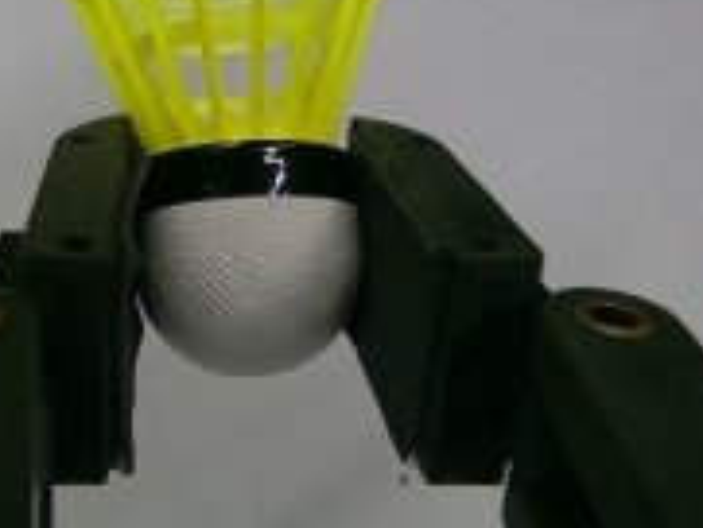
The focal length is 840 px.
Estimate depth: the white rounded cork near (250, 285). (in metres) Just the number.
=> 0.08
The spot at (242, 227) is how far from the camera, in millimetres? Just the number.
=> 79
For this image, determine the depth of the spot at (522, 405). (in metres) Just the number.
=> 0.07
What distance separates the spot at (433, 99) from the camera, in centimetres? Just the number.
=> 24
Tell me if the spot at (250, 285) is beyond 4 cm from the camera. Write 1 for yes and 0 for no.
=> 1
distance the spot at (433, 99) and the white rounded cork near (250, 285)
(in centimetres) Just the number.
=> 17
